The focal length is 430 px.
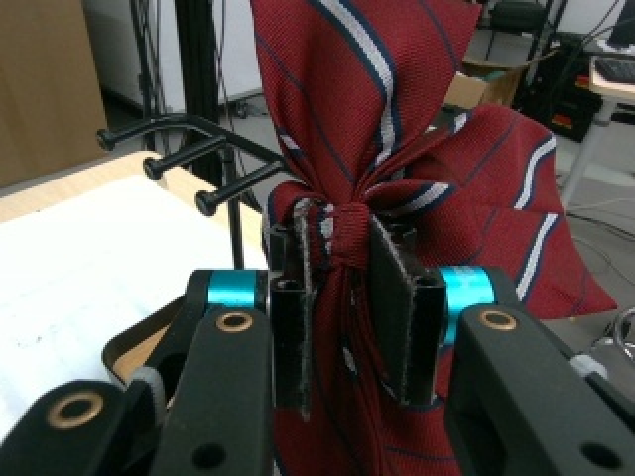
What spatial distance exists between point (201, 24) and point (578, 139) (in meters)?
2.023

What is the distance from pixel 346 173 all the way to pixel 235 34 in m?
2.275

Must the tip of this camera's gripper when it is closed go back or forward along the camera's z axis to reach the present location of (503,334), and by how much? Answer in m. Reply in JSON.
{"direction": "back", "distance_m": 0.046}

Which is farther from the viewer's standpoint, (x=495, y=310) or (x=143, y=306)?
(x=143, y=306)

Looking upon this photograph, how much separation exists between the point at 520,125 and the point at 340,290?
9.4cm

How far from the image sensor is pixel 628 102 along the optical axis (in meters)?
1.036

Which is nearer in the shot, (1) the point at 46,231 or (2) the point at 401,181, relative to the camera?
(2) the point at 401,181

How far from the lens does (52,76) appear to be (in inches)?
63.34

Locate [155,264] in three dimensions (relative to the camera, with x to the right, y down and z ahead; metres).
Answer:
(-0.163, 0.027, 0.426)

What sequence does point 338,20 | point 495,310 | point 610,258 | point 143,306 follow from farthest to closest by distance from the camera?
point 610,258
point 143,306
point 338,20
point 495,310

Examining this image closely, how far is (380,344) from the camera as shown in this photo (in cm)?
9.5

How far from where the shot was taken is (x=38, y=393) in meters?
0.306

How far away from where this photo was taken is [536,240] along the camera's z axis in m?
0.140

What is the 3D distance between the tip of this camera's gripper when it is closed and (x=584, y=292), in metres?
0.096

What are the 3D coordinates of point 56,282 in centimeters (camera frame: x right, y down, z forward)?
(-24.9, 4.3, 39.6)

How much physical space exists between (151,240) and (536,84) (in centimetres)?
240.4

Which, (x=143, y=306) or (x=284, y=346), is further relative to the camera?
(x=143, y=306)

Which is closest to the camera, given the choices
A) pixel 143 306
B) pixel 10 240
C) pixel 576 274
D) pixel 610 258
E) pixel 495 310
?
pixel 495 310

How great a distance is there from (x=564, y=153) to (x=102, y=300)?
2322 mm

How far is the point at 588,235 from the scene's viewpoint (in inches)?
65.25

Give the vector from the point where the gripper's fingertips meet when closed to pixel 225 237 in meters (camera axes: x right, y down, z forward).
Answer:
(-0.105, -0.007, 0.359)

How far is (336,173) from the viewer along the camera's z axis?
0.111 metres

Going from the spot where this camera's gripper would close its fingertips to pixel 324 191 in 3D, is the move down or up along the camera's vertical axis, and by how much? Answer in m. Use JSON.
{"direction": "up", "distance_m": 0.019}

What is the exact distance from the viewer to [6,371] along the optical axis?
12.47 inches

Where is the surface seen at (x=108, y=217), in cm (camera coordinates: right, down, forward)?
(-24.2, -2.4, 48.5)

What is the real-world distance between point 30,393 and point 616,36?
5.328 feet

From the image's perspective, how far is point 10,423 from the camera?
0.286 m
